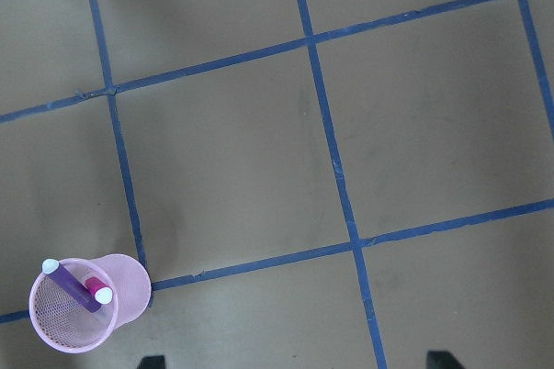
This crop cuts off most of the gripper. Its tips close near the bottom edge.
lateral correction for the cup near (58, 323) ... left
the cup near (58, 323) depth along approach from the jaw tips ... 26.8 centimeters
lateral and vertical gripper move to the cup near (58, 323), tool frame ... left 22.1 centimeters and down 9.0 centimeters
